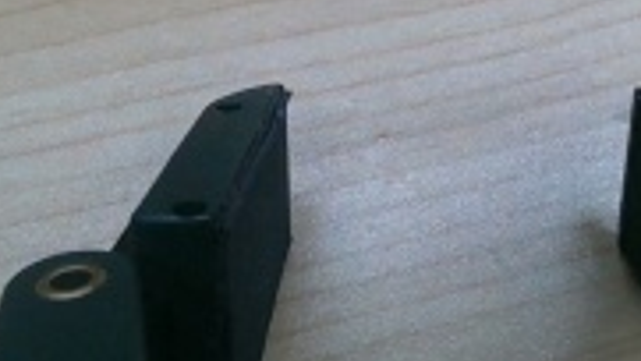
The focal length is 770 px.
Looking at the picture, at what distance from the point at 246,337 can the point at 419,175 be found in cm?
4.5

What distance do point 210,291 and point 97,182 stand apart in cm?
5.1

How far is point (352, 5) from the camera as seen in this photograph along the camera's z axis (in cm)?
12.7

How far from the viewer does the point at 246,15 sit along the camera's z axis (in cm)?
12.7

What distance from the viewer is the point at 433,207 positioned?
0.363 feet

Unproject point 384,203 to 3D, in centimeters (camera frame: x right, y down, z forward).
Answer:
(0.9, 0.3, 11.2)

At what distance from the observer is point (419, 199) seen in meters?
0.111

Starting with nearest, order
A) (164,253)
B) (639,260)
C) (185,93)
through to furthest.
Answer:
(164,253) → (639,260) → (185,93)

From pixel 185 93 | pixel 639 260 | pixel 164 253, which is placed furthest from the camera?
pixel 185 93

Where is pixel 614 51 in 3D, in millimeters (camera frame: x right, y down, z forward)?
(48, -21, 120)

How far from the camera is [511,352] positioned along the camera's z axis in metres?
0.101

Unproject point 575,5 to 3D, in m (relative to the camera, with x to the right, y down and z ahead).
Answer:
(0.043, -0.029, 0.125)

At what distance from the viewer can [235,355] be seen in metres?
0.074

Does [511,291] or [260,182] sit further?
[511,291]

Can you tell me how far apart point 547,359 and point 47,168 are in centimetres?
7.6

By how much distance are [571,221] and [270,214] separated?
0.047m

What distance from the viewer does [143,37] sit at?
0.127 m

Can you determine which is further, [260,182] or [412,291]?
[412,291]

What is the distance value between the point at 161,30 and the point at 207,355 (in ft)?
0.228

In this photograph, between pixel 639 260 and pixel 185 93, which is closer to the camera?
pixel 639 260

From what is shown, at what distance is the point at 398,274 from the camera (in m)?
0.107

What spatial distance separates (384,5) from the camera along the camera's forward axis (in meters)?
0.127

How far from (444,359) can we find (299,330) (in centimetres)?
1.9
